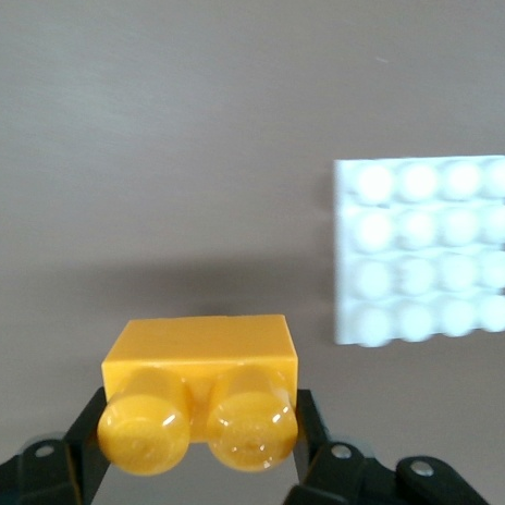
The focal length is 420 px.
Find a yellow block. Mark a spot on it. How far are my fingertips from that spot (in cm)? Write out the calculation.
Where the fingertips would meet: at (205, 408), depth ≈ 16.4 cm
Yellow block: at (196, 379), depth ≈ 13.7 cm
Ahead = object depth − fingertip depth = 13.7 − 16.4 = -2.7 cm
Right of the fingertips ≈ -0.1 cm
Down from the fingertips ≈ -2.0 cm
Distance = √(ahead² + right² + down²) = √((-2.7)² + (-0.1)² + (-2.0)²) = 3.4 cm
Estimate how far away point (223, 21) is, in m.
0.255
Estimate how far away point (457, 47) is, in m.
0.284
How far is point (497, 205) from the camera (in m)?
0.288
